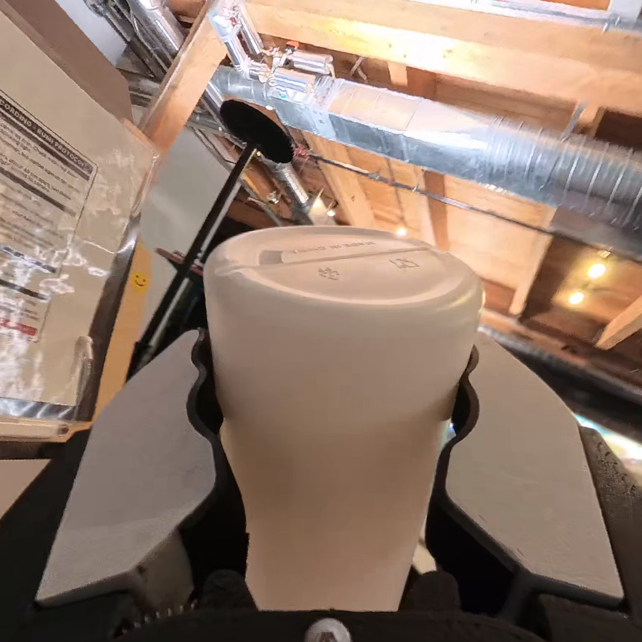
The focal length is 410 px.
[INFO] the spot at (202, 506)–the spot at (533, 7) distance (m): 2.851
[INFO] estimated 3D distance, the spot at (205, 404) to the spot at (5, 360) (m): 0.348
[INFO] 3D distance between the spot at (201, 120) and the spot at (525, 623) (m): 4.431
[INFO] the spot at (533, 7) observed depth (m): 2.171
[INFO] depth at the spot at (205, 404) (m): 0.097
